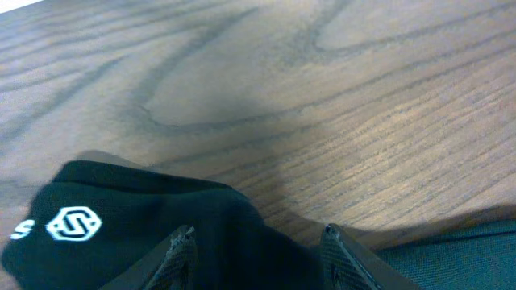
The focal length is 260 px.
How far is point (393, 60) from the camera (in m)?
0.160
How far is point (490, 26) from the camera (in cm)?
16.9
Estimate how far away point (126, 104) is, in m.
0.150
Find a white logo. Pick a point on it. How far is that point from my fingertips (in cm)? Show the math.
Where the fingertips would meet: at (257, 238), depth ≈ 9.5 cm
White logo: at (74, 225), depth ≈ 12.2 cm
Ahead = object depth - fingertip depth = 12.2 - 9.5 = 2.7 cm
Right of the fingertips ≈ -8.6 cm
Down from the fingertips ≈ 0.4 cm
Straight-line distance = sqrt(ahead^2 + right^2 + down^2) = sqrt(2.7^2 + (-8.6)^2 + 0.4^2) = 9.0 cm
